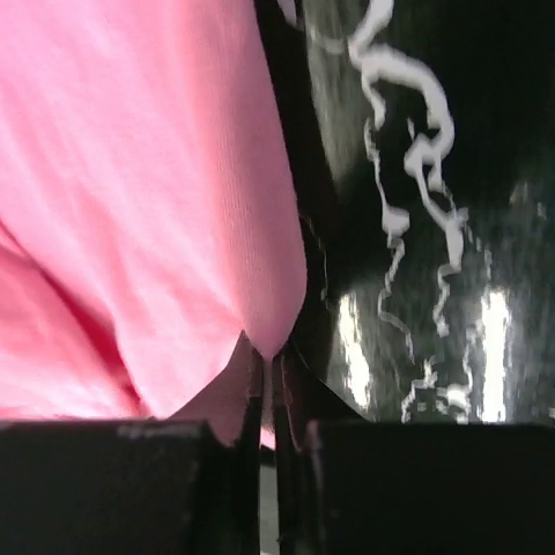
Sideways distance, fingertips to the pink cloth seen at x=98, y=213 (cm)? Something like 5 cm left.
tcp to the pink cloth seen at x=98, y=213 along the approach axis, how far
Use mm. 24 mm from the fingertips.
